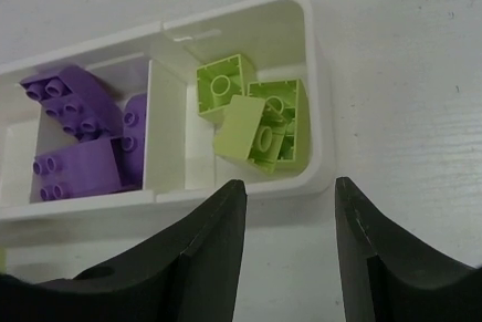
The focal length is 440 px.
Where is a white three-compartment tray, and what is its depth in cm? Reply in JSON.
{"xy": [1, 128], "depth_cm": 33.7}
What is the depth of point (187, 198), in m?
0.204
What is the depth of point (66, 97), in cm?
26.3
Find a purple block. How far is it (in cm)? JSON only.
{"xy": [73, 97], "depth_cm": 26.3}
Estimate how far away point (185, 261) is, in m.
0.080
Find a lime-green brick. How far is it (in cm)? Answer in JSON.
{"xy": [222, 79], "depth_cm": 26.1}
